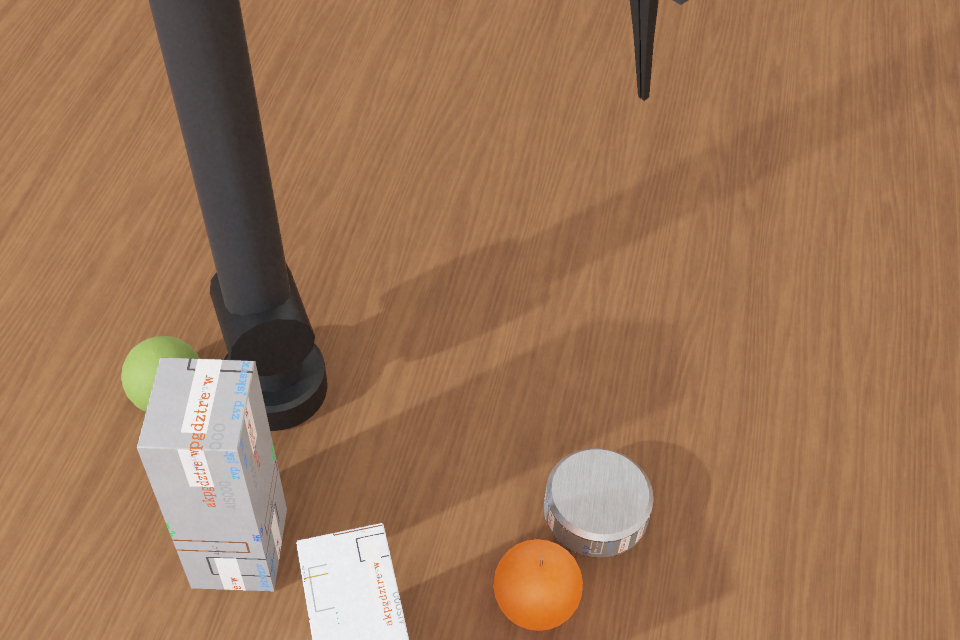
Input: Give me the range from the camera to the box @ column 215, row 472. Answer in metres. Tell me briefly.
Output: Roughly 0.727 meters from the viewpoint.
Input: Distance between the box @ column 215, row 472 and the can @ column 598, row 502 please
Answer in metres. Tell me briefly.
Output: Around 0.307 meters.
Input: distance the surface at column 203, row 126 and the surface at column 298, row 630
Answer in metres. Tell me briefly.
Output: Roughly 0.381 meters in a straight line.
Input: What is the depth value of the surface at column 714, row 73 in metres? Tell me briefly.
Output: The depth is 1.274 meters.
Input: In this picture, how far from the camera is the can @ column 598, row 502 in metres? Tell me briefly.
Output: That's 0.878 meters.
